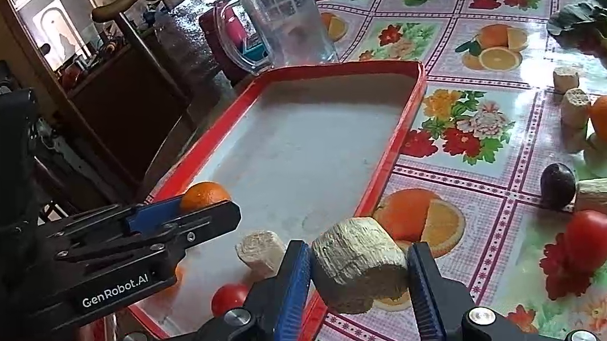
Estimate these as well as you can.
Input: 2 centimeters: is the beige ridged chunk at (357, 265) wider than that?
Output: Yes.
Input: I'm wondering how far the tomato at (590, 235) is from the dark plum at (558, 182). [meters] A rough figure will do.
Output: Estimated: 0.05 meters.
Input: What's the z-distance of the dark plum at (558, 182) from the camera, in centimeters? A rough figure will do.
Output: Somewhere near 19 centimeters.
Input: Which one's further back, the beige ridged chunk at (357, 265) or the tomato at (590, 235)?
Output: The tomato is farther.
